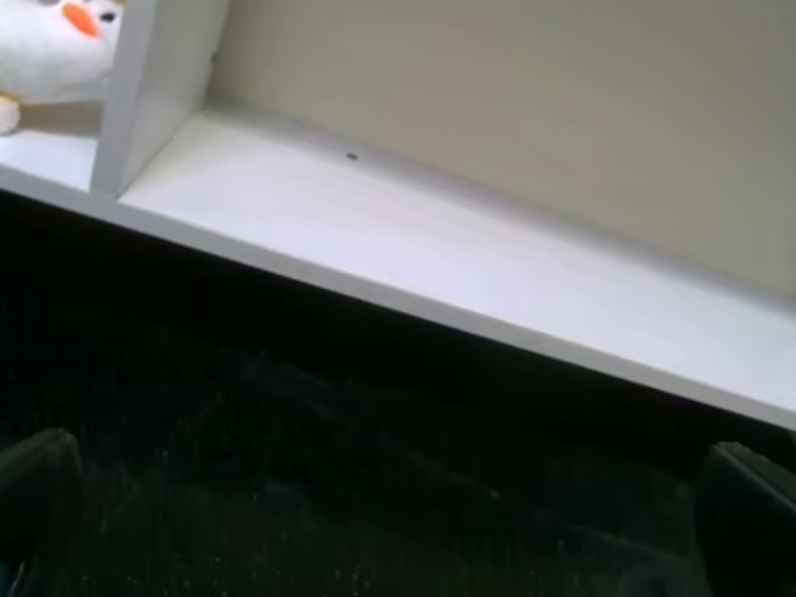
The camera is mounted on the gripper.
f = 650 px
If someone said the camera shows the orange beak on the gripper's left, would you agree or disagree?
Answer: agree
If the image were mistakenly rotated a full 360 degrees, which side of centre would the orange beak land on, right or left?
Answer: left
